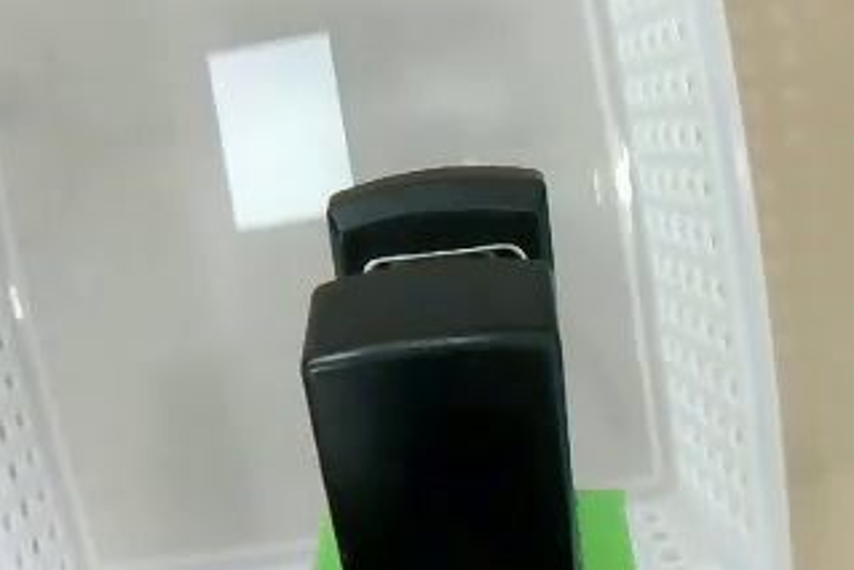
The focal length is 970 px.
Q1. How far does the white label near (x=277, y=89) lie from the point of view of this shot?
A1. 10.6 inches.

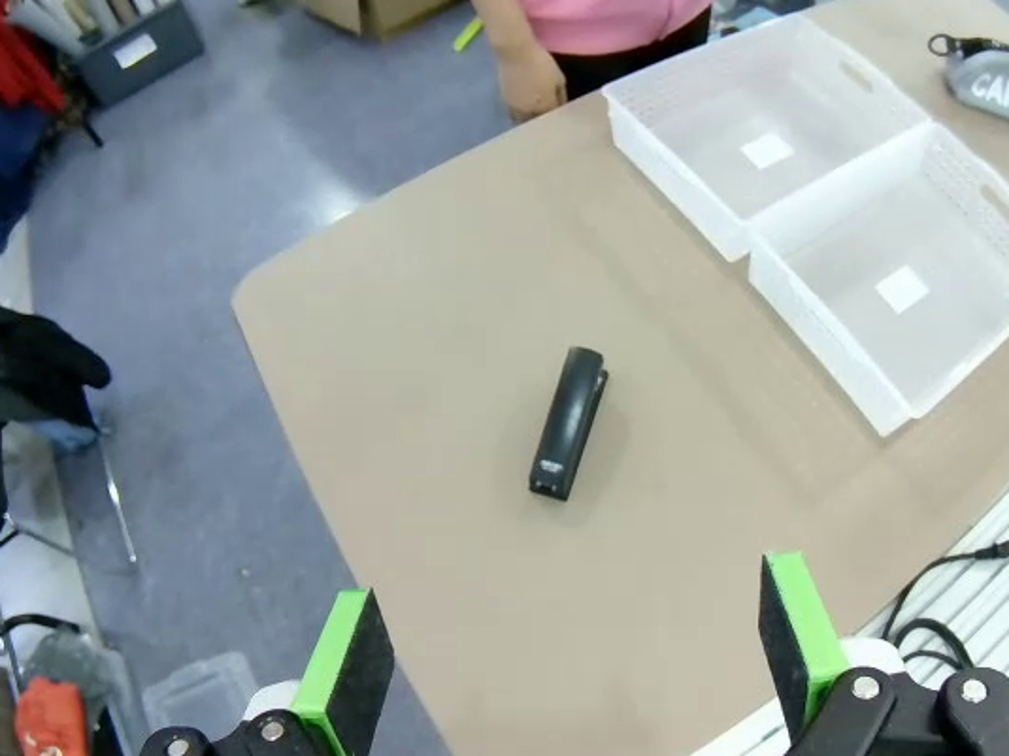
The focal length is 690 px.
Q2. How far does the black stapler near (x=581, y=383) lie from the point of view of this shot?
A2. 21.0 inches.

